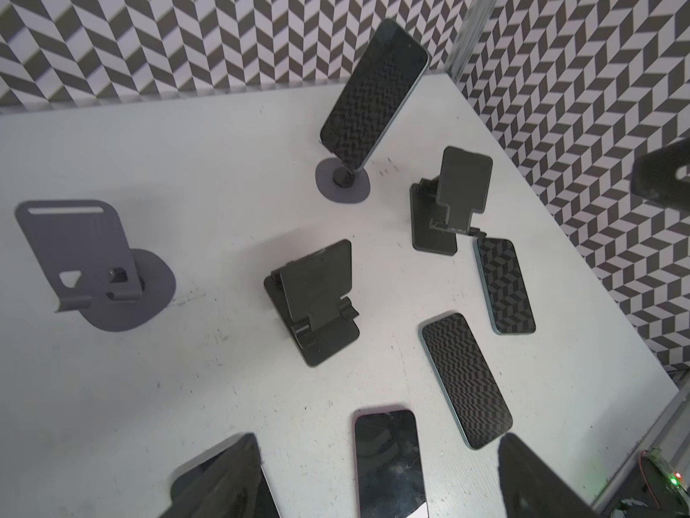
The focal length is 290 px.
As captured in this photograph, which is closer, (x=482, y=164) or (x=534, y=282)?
(x=482, y=164)

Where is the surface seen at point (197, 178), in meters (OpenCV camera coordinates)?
(-0.191, -0.096, 0.414)

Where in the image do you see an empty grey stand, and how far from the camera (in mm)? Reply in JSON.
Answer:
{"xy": [75, 251], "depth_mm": 262}

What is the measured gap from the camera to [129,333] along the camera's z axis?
31.0 cm

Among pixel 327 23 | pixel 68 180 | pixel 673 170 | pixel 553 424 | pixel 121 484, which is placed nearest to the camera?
pixel 673 170

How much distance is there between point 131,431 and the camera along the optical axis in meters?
0.271

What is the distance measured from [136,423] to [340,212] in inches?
12.47

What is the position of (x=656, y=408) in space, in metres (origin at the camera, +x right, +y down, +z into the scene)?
(0.465, 0.206, 0.370)

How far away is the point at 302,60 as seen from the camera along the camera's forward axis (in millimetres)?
538

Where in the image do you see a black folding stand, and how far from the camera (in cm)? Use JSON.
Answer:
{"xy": [312, 296], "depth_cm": 28.3}

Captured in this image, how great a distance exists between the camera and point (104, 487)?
9.86 inches

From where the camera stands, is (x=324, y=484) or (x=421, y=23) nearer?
(x=324, y=484)

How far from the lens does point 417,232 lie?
430mm

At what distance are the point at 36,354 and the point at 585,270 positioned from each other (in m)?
0.728

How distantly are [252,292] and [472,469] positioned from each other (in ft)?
1.022

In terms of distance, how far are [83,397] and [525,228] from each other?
61.7 centimetres

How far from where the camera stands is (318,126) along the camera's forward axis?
503mm

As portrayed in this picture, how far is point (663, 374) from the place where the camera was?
1.315ft

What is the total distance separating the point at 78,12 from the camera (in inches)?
15.38
